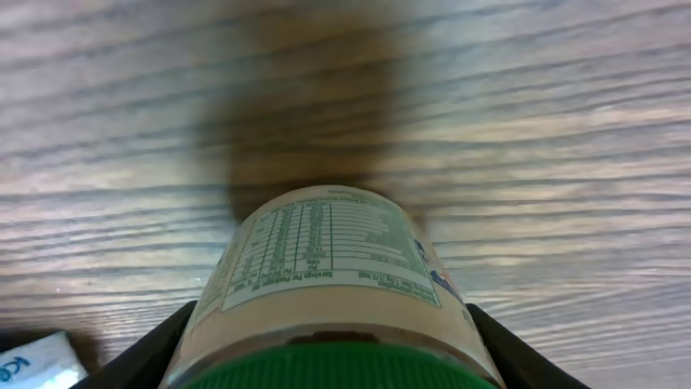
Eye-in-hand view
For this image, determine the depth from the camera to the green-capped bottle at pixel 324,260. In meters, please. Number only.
0.072
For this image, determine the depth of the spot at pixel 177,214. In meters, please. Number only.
0.114
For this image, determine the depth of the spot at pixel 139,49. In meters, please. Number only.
0.092
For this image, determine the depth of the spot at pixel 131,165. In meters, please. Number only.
0.106
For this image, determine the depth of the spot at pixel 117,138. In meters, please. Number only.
0.102
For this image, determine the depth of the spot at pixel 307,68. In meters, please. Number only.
0.095
